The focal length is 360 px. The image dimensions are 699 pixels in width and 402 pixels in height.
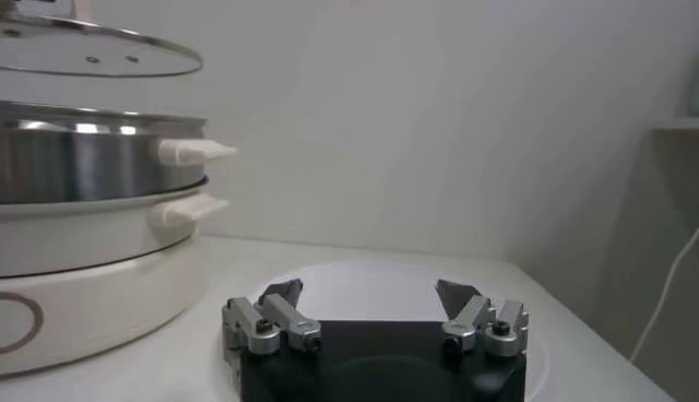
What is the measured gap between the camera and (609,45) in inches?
24.12

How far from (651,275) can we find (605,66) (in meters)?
0.41

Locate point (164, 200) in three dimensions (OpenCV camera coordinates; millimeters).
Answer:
(-182, -2, 342)

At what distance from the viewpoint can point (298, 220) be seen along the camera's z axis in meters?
0.68

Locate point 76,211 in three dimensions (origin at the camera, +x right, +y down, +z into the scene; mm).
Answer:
(-223, 7, 286)

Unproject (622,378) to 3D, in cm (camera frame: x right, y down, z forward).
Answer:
(27.5, 18.0, 36.4)

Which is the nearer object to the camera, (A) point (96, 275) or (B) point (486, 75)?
(A) point (96, 275)

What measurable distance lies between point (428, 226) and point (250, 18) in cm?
49.4

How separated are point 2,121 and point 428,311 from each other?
0.45 metres

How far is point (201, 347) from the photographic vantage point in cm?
35.2

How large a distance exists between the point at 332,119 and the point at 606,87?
0.49m

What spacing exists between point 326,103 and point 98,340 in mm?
479

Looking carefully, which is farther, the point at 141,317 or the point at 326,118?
the point at 326,118

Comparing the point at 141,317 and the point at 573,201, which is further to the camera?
the point at 573,201

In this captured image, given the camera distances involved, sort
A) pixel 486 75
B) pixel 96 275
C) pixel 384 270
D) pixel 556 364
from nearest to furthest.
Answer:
pixel 96 275, pixel 556 364, pixel 384 270, pixel 486 75

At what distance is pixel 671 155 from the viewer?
648mm

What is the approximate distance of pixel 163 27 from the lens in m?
0.63

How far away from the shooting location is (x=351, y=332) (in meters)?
0.16

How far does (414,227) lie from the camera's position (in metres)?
0.68

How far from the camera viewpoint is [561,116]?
25.14 inches

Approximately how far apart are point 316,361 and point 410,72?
0.58 meters

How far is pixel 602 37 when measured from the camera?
2.002ft

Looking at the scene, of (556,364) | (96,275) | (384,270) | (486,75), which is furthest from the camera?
(486,75)
